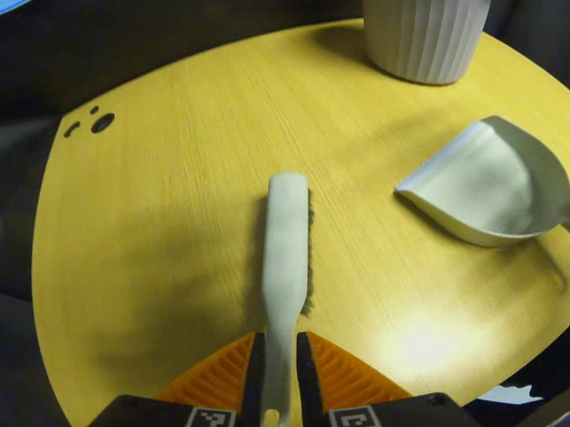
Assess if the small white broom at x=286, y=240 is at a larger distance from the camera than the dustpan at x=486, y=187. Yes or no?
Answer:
no
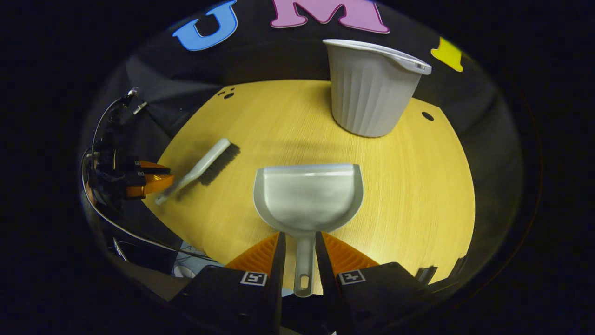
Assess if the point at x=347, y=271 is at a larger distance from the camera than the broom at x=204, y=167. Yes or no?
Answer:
no
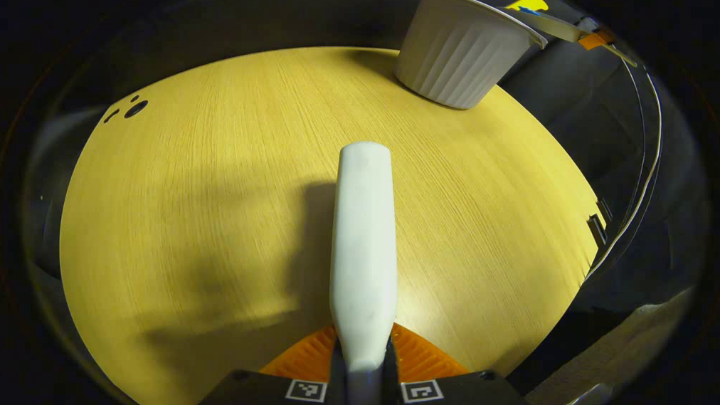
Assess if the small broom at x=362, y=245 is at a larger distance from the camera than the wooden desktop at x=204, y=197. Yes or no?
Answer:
no
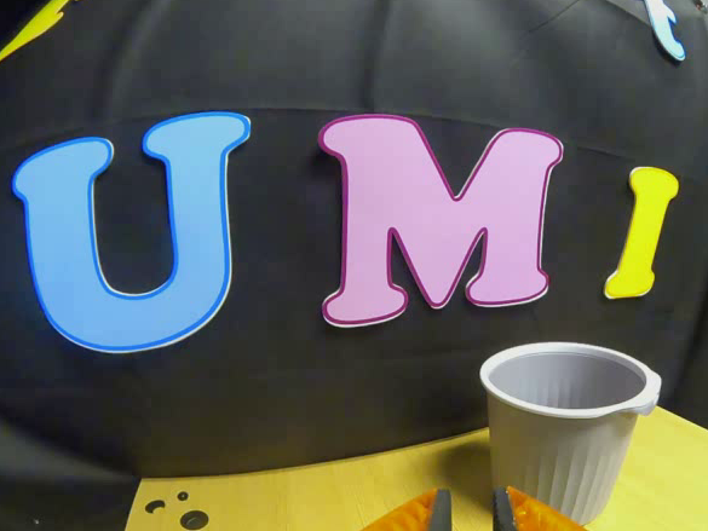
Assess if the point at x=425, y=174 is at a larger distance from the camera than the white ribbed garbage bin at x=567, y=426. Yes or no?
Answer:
yes
